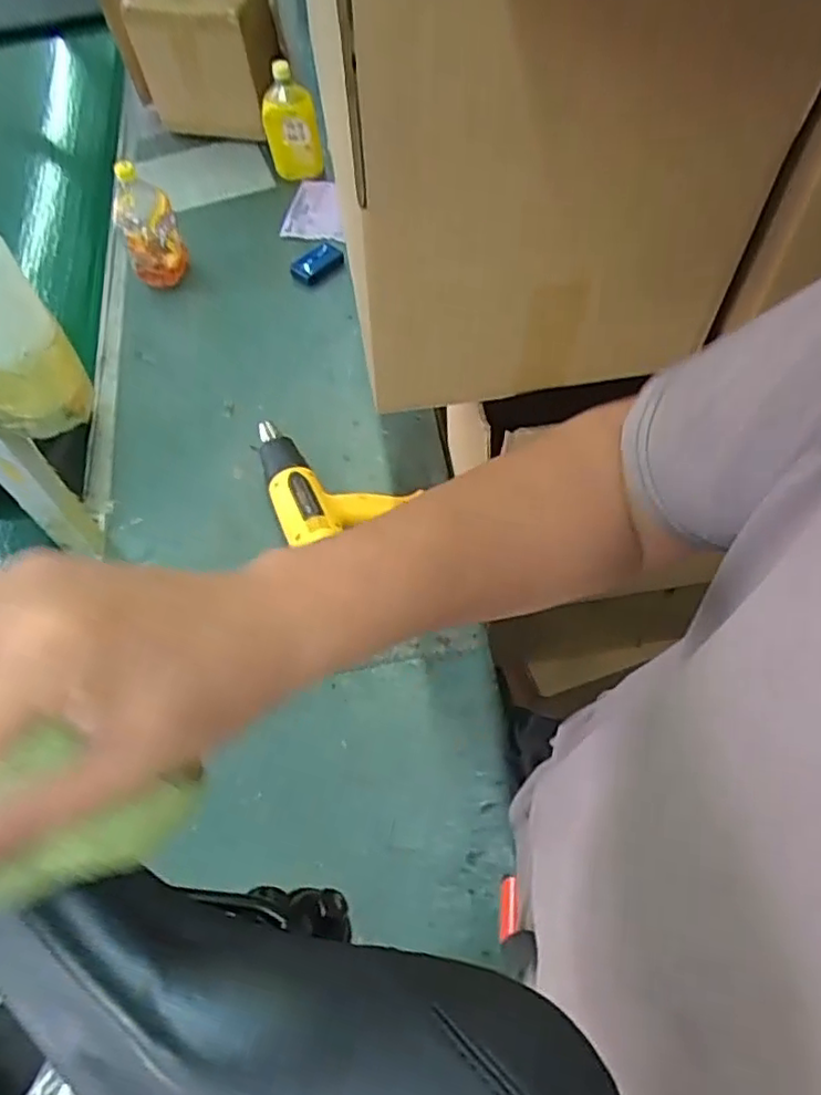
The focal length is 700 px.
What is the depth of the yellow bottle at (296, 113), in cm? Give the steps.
Edges: (279, 58), (300, 182)
Actual span ≈ 28.1 cm
Apparent span = sqrt((300 - 279)^2 + (182 - 58)^2) = 126 px
Depth = focal length * actual span / apparent span = 700 * 28.1 / 126 = 156.1 cm
